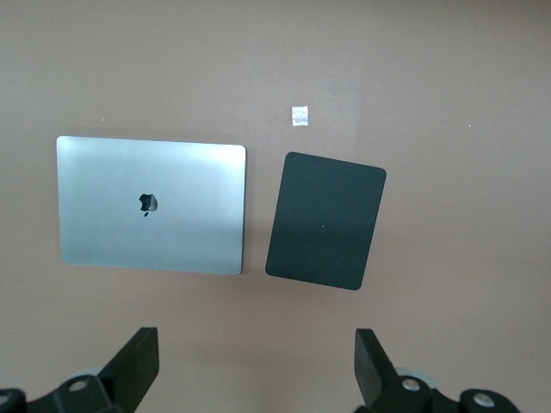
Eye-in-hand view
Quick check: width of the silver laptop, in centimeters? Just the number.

20.5

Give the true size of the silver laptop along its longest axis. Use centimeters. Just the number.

29.8

